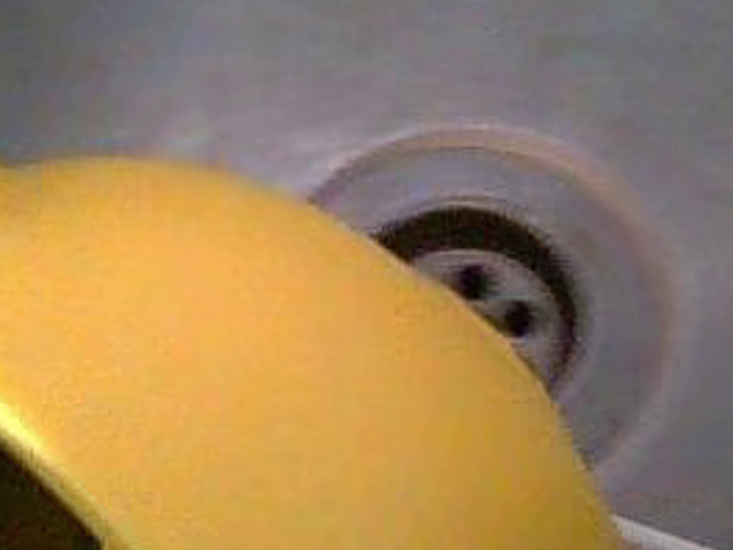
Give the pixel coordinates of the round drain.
(513, 275)
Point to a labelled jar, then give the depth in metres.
not in this picture
